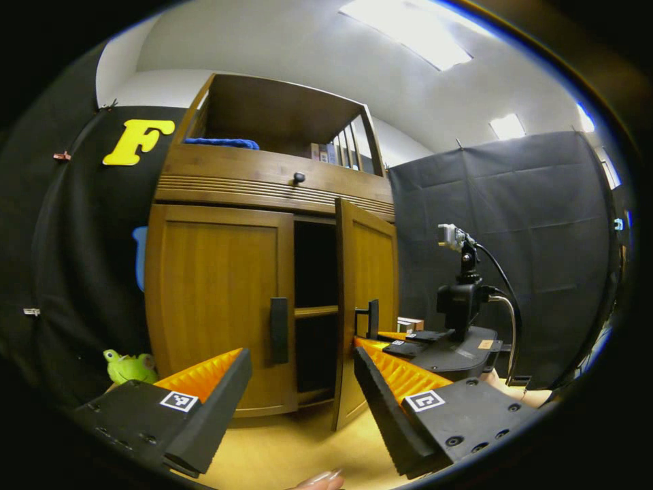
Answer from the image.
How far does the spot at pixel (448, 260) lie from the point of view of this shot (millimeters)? 1120
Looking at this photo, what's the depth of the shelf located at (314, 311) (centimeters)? 46.1
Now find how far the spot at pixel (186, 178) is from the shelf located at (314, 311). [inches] 16.3
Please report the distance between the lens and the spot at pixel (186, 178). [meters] 0.337
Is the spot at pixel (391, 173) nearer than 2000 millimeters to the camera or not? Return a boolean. true
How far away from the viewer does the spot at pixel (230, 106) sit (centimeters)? 61.0
